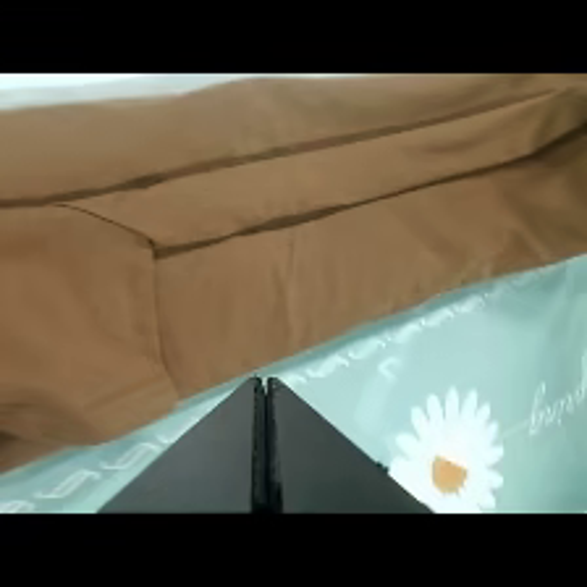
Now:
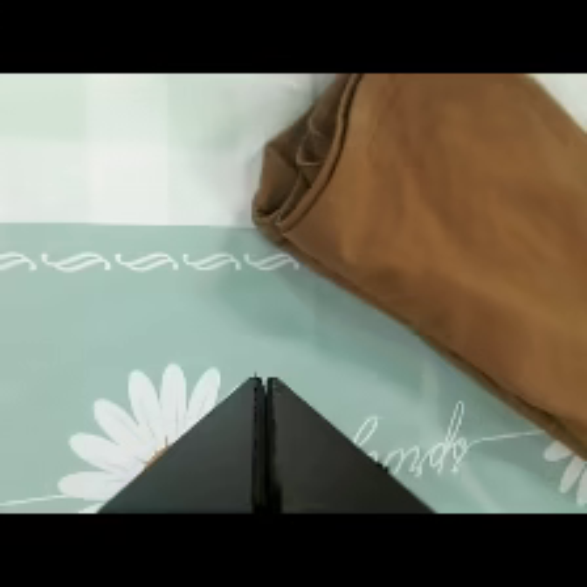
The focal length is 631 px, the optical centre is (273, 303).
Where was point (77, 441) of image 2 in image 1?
out of view
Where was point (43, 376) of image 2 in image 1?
out of view
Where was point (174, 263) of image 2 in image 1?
out of view
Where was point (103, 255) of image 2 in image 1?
out of view
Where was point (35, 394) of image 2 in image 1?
out of view
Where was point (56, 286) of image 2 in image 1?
out of view
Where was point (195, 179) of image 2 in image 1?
out of view
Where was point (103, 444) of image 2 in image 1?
out of view
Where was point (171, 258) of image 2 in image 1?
out of view
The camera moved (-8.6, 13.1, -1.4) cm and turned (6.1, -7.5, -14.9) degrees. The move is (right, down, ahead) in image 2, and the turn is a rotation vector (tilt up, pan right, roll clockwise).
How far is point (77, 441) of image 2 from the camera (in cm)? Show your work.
Match in image 1: out of view, so can't triangulate
Depth by eye ≈ 30.6 cm
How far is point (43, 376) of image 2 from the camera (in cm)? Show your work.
Match in image 1: out of view, so can't triangulate
Depth by eye ≈ 30.0 cm
